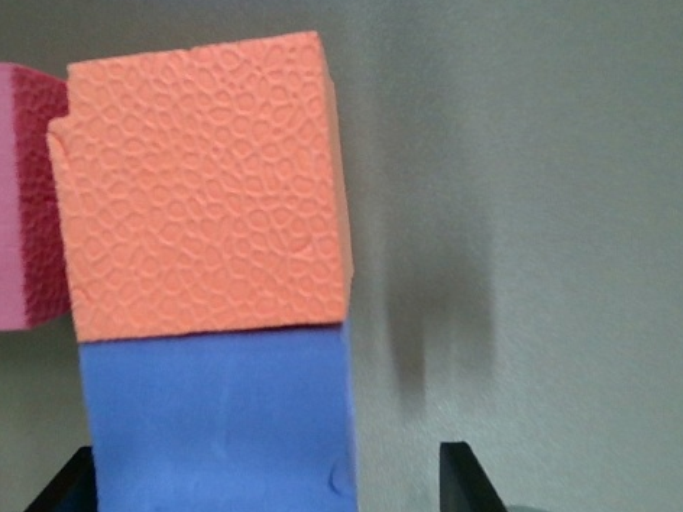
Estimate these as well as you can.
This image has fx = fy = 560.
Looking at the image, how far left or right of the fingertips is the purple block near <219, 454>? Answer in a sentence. The arm's lateral step to align the jaws with the purple block near <219, 454> is 0.010 meters to the left.
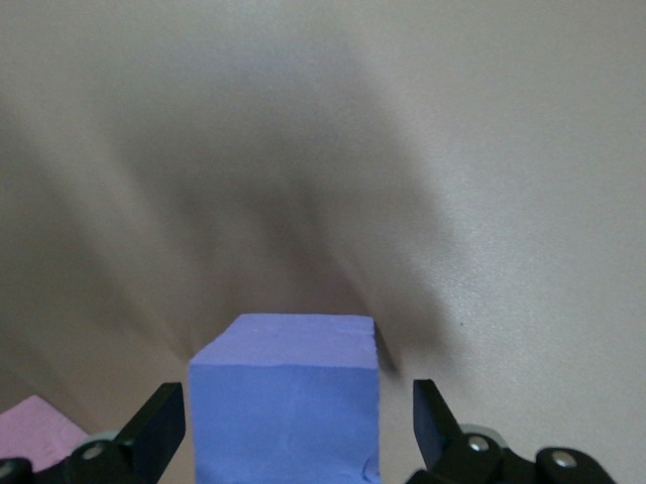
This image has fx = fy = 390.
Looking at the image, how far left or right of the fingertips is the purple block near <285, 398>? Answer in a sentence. The arm's lateral step to align the jaws with the purple block near <285, 398> is 0.002 meters to the left.
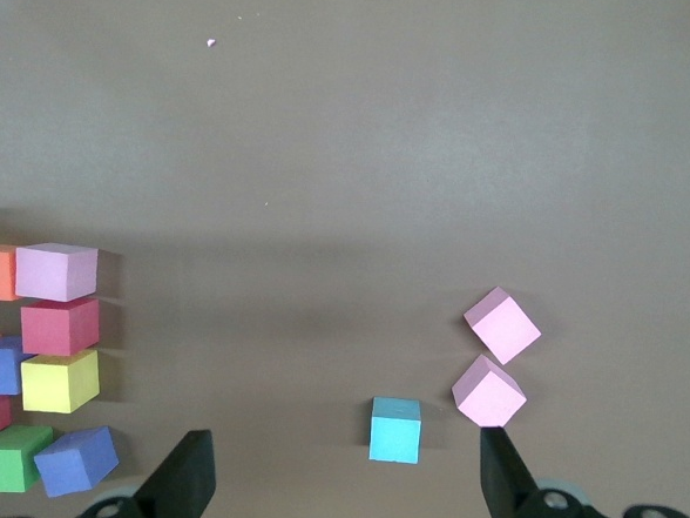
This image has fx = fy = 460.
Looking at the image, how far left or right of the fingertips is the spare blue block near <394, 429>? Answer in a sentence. The arm's lateral step to align the jaws with the spare blue block near <394, 429> is 0.035 meters to the right.
